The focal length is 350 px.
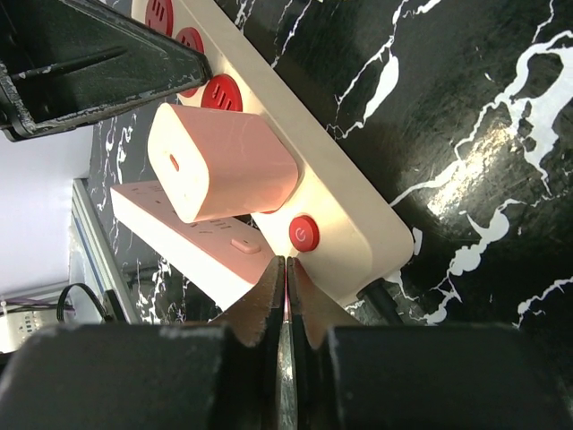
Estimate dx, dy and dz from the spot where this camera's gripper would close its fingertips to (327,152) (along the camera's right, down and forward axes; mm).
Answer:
(18, -48, 2)

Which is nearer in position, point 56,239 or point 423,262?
point 423,262

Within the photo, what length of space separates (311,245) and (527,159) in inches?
3.12

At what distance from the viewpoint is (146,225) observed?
239 millimetres

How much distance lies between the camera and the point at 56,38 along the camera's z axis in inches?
6.09

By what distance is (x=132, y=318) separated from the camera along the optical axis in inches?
17.24

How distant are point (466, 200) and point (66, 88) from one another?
178 millimetres

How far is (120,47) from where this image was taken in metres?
0.158

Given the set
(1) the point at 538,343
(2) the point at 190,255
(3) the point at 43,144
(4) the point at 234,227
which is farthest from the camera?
(3) the point at 43,144

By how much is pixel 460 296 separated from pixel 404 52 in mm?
95

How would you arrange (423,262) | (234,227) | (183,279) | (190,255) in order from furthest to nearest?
(183,279), (234,227), (190,255), (423,262)

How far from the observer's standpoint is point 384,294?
0.456ft

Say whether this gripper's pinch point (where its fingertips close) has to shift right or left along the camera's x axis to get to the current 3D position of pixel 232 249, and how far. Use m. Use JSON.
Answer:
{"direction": "left", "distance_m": 0.029}

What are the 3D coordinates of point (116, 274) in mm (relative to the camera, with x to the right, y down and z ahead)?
(-239, 77, 480)

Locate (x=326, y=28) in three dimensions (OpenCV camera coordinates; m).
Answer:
(0.017, -0.087, 0.160)

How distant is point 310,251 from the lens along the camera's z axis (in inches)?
5.67

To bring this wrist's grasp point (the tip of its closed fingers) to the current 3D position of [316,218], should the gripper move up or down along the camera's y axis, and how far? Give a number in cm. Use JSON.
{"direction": "up", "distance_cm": 2.0}

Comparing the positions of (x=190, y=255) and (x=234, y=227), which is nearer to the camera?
(x=190, y=255)

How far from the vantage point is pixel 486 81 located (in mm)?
115

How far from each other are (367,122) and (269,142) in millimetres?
45

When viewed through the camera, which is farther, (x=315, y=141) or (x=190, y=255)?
(x=190, y=255)

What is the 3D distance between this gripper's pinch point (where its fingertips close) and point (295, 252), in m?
0.007

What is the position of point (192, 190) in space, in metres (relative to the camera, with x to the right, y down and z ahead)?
(-0.033, -0.009, 0.117)

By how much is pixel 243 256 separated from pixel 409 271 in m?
0.081

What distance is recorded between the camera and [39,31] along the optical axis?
0.153m

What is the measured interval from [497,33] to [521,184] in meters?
0.049

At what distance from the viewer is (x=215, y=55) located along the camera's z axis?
0.176 meters
